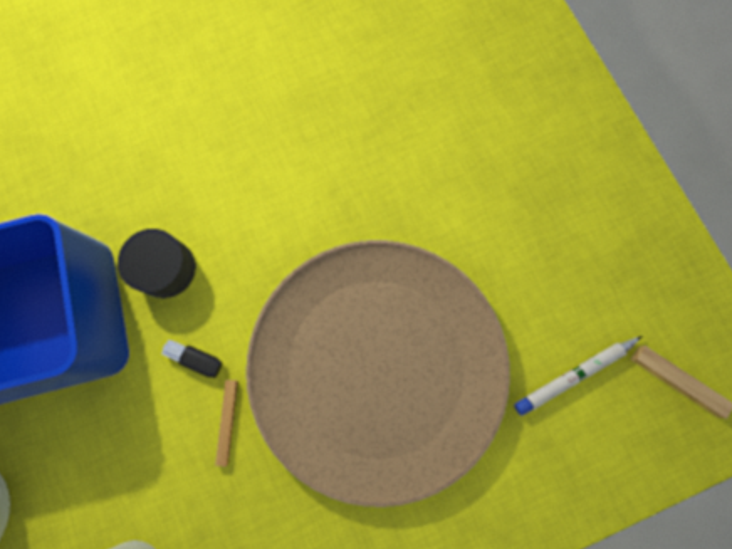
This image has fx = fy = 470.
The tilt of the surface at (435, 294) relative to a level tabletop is 16 degrees.
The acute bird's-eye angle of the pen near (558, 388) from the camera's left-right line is 30 degrees.
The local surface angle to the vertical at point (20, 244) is 0 degrees.
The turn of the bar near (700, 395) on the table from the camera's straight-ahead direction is 53 degrees.
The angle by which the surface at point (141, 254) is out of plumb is 90 degrees.
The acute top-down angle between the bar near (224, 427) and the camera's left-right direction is 86 degrees.
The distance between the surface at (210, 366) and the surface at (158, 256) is 9 cm.
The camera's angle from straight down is 12 degrees.
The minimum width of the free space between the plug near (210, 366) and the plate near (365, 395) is 2 cm.
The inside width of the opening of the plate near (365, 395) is 19 cm.
